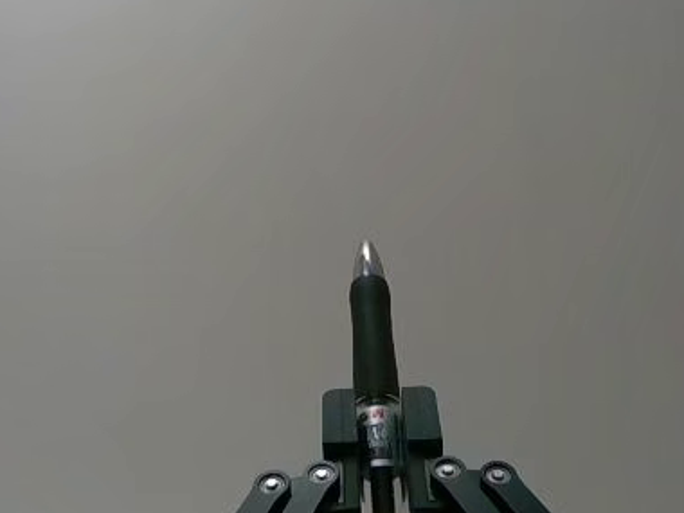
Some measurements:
- Checking: how far is the black pen at <371, 339> from my camera right now?
- 173 millimetres
- Does the point at <182, 445> or the point at <623, 0> sit farther from the camera?
- The point at <182, 445>
- What's the depth of the point at <47, 207> in this frame?
- 563 millimetres
- Quick check: how far is the point at <683, 209> from the black pen at <371, 339>?
- 200 millimetres
- the point at <683, 209> vs the point at <558, 474>, which is further away
- The point at <558, 474>
- the depth at the point at <350, 71>?
- 394 millimetres
